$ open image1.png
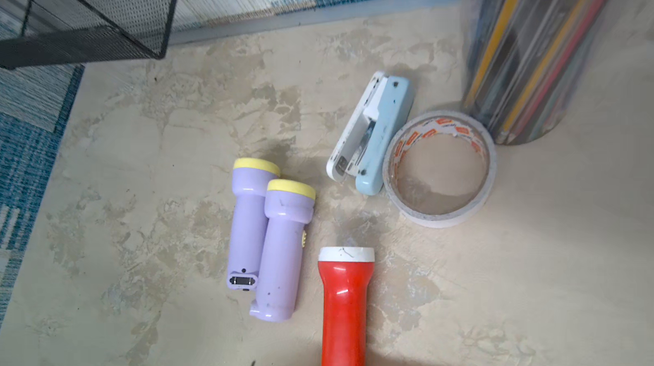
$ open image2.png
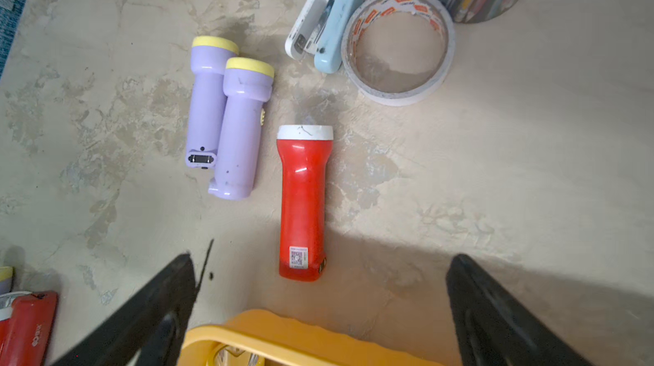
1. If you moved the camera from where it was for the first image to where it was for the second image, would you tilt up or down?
down
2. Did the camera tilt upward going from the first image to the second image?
no
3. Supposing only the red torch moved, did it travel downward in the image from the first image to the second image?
no
